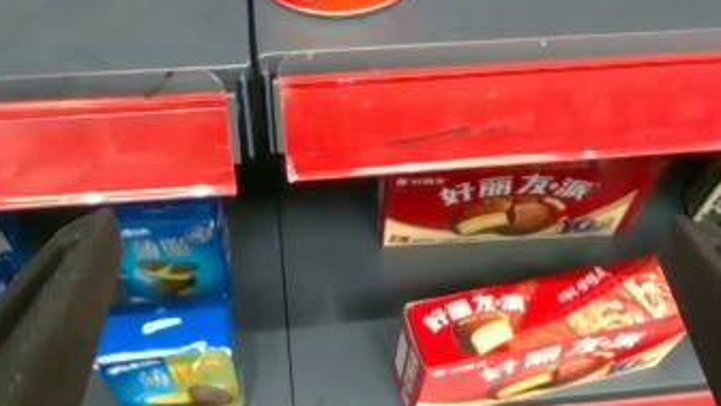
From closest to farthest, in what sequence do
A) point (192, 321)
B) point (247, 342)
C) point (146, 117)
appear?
point (146, 117) < point (192, 321) < point (247, 342)

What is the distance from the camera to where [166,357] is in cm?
50.5

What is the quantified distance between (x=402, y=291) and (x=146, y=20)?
0.466m

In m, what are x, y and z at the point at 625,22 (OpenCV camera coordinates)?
(0.102, -0.069, 0.277)

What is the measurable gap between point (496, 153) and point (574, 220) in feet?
1.511

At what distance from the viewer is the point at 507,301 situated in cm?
55.7

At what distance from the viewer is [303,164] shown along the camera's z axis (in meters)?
0.269

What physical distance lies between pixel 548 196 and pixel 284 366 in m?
0.298

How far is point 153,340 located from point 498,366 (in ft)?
0.867

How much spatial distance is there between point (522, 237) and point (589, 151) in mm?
449

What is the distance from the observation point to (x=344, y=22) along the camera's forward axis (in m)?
0.272

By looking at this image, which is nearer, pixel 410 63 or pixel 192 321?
pixel 410 63

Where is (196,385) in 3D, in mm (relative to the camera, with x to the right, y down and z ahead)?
(-130, 145, 546)

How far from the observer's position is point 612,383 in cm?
63.4

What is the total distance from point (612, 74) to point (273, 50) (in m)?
0.130

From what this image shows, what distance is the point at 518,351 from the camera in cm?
53.6

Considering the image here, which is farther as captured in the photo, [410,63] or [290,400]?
[290,400]

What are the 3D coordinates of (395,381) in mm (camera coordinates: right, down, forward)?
(32, 163, 631)

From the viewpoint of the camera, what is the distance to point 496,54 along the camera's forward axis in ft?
0.887

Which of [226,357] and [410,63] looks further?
[226,357]

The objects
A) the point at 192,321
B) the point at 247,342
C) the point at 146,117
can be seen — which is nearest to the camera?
the point at 146,117

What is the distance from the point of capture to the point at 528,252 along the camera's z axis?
28.38 inches

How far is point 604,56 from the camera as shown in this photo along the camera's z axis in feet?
0.908
